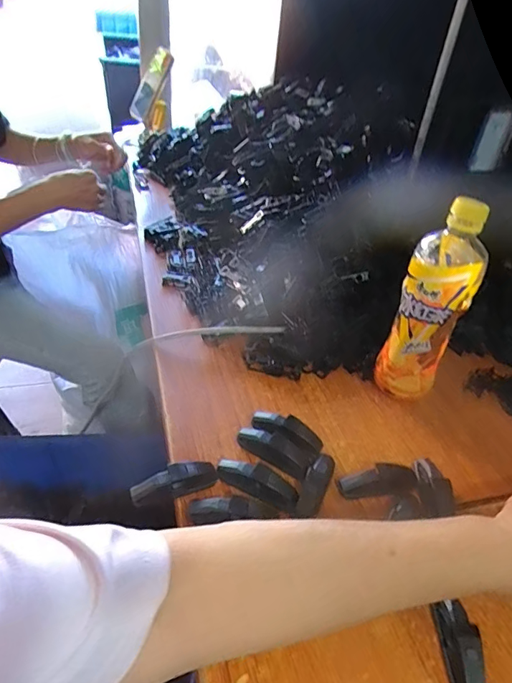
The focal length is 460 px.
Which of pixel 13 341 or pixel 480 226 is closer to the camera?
pixel 480 226

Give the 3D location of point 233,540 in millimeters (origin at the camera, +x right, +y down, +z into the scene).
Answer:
(-13, 116, 268)

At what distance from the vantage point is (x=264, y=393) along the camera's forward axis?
0.51 m

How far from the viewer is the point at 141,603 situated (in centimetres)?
22.5

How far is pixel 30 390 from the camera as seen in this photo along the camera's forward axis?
1306 mm

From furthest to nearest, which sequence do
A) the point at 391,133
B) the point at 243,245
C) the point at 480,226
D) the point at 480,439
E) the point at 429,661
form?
the point at 391,133
the point at 243,245
the point at 480,439
the point at 480,226
the point at 429,661

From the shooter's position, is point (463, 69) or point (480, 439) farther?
point (463, 69)

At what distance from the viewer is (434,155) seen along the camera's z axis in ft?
2.18

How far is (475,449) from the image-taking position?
477 millimetres

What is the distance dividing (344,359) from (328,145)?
1.280 ft

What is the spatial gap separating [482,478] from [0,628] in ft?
1.39

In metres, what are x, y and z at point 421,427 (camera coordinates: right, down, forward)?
(0.178, 0.092, 0.494)

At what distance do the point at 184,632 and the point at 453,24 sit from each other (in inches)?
27.85

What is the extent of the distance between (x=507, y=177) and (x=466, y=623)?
692 millimetres

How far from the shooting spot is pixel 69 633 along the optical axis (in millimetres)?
193

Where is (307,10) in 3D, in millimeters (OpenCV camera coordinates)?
(116, -740, 1026)

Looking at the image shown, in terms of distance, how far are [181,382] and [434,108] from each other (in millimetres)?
503

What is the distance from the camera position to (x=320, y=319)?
0.57 m

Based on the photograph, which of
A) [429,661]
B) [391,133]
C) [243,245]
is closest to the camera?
[429,661]

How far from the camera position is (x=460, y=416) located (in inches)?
20.29

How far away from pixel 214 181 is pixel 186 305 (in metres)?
0.36

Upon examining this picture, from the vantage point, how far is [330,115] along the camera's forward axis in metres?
0.84

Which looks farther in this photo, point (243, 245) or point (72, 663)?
point (243, 245)
